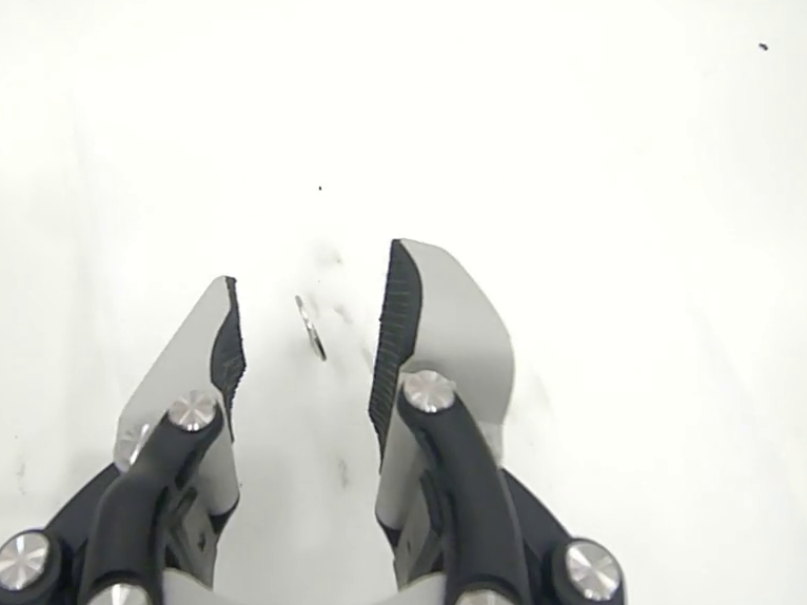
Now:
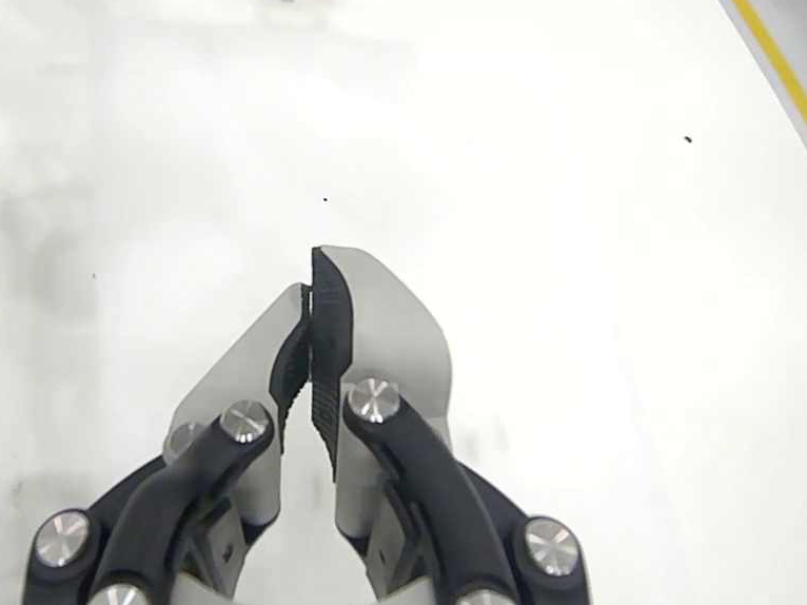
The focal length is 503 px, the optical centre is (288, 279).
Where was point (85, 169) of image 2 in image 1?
[80, 129]
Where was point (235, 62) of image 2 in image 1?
[237, 1]
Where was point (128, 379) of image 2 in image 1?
[133, 353]
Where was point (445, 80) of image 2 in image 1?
[477, 0]
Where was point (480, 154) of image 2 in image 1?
[524, 78]
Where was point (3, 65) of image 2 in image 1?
out of view
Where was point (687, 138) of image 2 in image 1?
[765, 48]
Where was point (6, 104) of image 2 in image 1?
out of view
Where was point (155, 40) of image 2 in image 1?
out of view
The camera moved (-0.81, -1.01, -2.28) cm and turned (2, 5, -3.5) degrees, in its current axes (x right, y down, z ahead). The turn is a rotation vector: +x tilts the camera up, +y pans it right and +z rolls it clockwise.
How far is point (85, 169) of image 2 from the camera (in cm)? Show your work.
Same point in image 1: (80, 129)
Lens distortion: small
Without the rotation = (80, 129) rotated by (-2, -5, 3.5) degrees = (39, 128)
Shift in x = 39 − 85 = -46 px
Pixels from centre = 39 − 288 = -249 px
Depth = (focal length × move right − pixels from centre × move ahead) / shift = (503 × (-0.81) − (-249) × (-2.28)) / (-46) = (-407.43 − 567.72) / (-46) = -975.15 / (-46) = 21.2 cm
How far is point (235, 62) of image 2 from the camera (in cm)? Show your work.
Same point in image 1: (237, 1)
Lens distortion: small
Without the rotation = (237, 1) rotated by (-2, -5, 3.5) degrees = (210, 17)
Shift in y = 17 − 62 = -45 px
Pixels from centre = 17 − 279 = -262 px
Depth = (focal length × move down − pixels from centre × move ahead) / shift = (503 × (-1.01) − (-262) × (-2.28)) / (-45) = (-508.03 − 597.36) / (-45) = -1105.39 / (-45) = 24.6 cm
